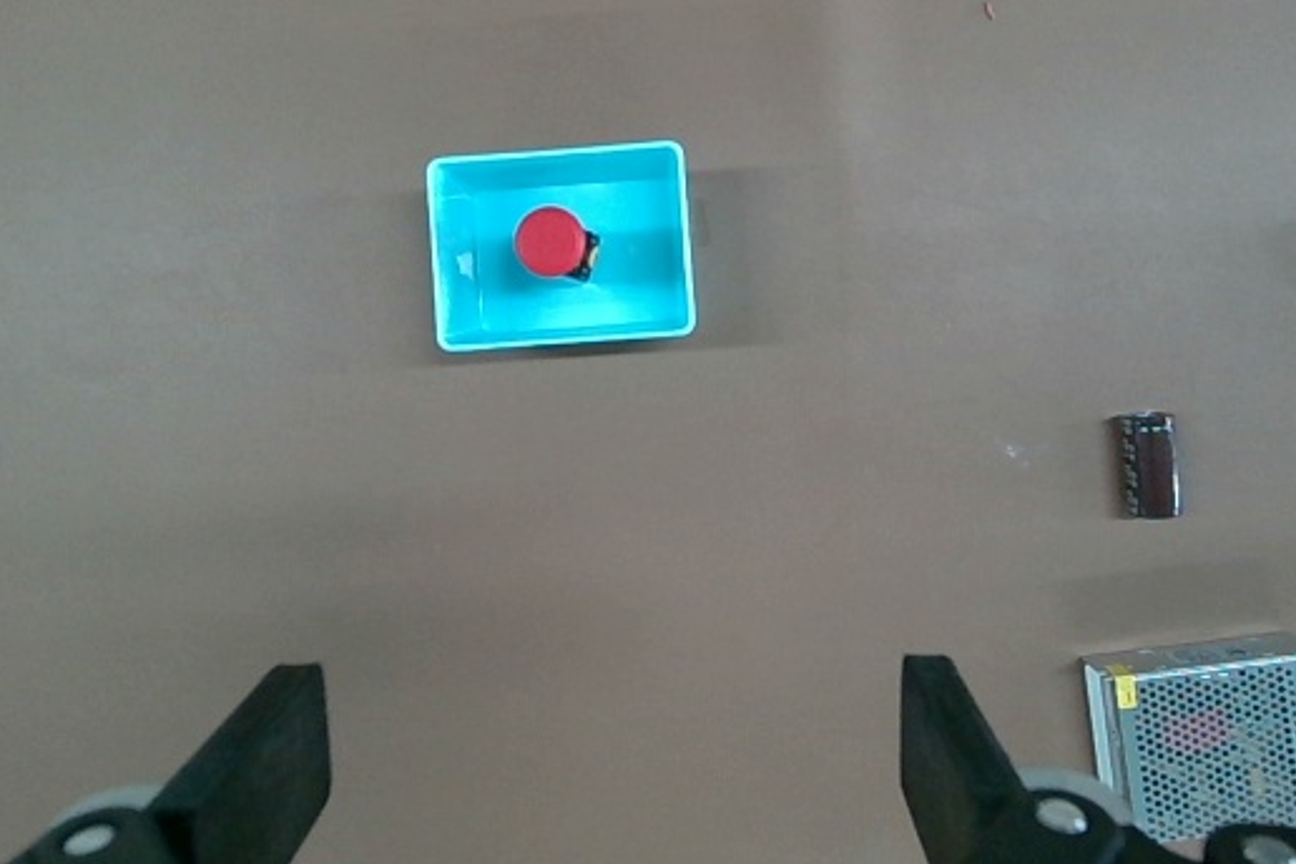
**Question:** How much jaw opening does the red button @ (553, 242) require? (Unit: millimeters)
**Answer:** 39 millimeters

